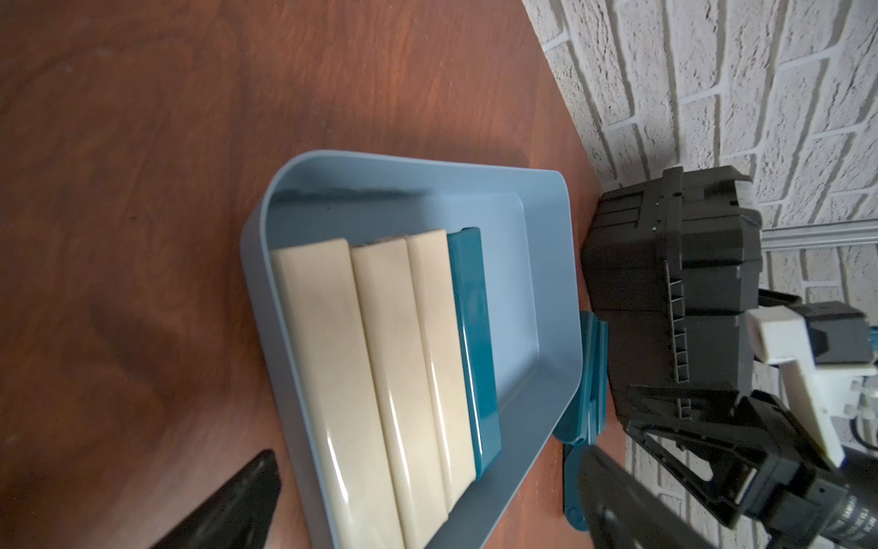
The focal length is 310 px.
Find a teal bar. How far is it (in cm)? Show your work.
Pixel: (473, 333)
Edge pixels: (463, 229), (487, 467)
Apparent span = √((487 − 463)² + (467 − 229)²) = 239 px
Actual span ≈ 13.1 cm
Depth = focal length × actual span / apparent span = 310 × 13.1 / 239 = 17.0 cm
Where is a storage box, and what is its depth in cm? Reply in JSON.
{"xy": [531, 293], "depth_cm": 30.9}
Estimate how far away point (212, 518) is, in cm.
6.6
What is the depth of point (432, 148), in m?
0.203
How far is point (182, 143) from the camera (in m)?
0.104
